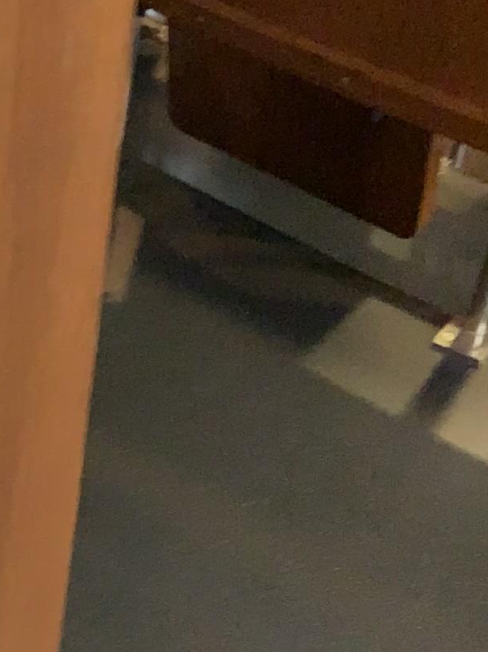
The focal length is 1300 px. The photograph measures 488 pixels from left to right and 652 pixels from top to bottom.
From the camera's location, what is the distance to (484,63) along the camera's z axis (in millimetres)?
1369

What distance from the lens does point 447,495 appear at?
135cm

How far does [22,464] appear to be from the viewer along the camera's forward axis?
682 mm

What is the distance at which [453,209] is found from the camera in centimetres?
248

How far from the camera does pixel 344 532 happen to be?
1.27 meters

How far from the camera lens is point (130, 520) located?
1227mm

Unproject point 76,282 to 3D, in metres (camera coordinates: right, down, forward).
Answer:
(-0.08, -0.02, 0.63)

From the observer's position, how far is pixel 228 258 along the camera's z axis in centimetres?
165

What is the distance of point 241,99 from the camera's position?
1.71 m

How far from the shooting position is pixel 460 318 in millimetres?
1642
